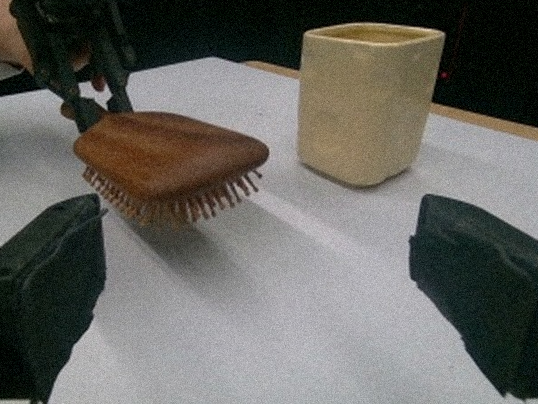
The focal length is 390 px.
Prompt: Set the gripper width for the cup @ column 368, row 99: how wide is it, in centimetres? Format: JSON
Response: {"answer_cm": 9.7}

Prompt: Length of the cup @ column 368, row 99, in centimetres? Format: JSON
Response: {"answer_cm": 13.7}

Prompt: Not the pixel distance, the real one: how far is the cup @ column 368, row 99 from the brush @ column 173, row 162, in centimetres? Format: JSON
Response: {"answer_cm": 14.7}

